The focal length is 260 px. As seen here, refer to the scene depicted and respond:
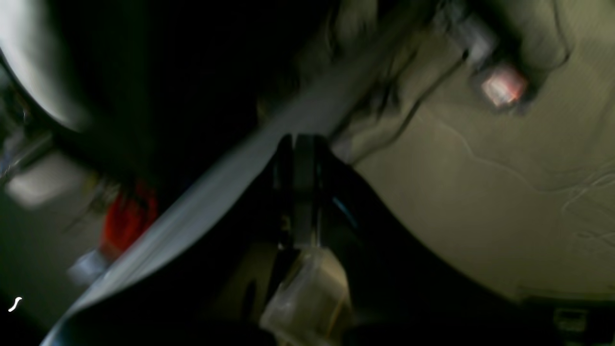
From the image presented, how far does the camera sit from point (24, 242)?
2.466 m

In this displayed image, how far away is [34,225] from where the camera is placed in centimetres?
247.3

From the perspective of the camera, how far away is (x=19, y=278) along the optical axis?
2489mm
